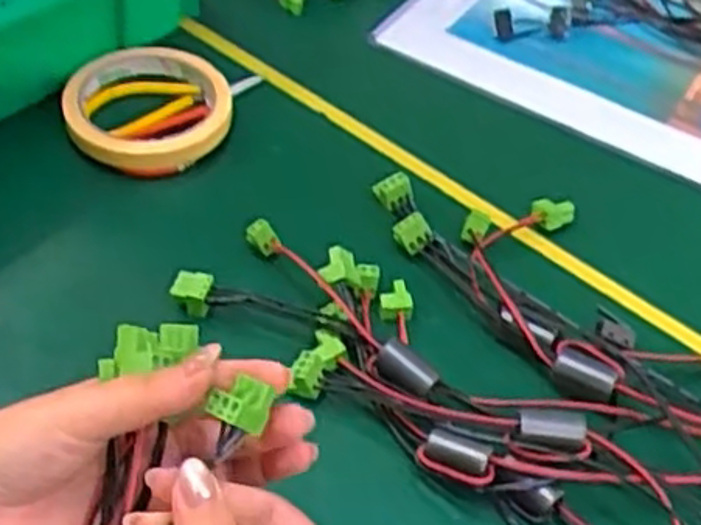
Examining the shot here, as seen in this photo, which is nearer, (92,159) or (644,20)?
(92,159)

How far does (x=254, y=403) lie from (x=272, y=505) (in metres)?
0.037

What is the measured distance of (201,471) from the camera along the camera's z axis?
316 millimetres

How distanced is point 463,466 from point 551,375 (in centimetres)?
7.3

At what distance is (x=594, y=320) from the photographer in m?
0.495

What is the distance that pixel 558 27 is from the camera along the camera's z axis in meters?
0.686

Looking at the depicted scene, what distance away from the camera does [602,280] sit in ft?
1.724

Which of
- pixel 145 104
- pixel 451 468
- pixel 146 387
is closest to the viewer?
pixel 146 387

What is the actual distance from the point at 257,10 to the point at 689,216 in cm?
33.3

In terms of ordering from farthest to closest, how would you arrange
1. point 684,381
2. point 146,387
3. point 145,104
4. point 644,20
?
point 644,20 > point 145,104 > point 684,381 > point 146,387

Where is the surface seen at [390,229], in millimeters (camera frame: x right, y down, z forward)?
(22, -18, 537)

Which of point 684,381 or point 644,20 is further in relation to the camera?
point 644,20

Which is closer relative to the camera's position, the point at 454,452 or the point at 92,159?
the point at 454,452

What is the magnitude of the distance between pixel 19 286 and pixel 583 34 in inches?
16.47

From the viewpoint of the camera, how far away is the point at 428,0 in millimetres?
720

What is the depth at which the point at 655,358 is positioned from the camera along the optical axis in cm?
49.0

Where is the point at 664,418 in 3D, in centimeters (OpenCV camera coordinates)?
(14.4, 7.2, 46.0)

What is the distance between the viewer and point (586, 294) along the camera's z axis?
0.515m

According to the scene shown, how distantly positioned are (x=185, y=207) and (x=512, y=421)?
22.1 cm

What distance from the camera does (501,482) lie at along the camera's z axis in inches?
16.65

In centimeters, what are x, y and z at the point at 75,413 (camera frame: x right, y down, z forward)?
(-9.2, 5.1, 32.5)

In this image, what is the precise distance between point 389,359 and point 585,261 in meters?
0.148

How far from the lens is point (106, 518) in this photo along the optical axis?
0.348 m
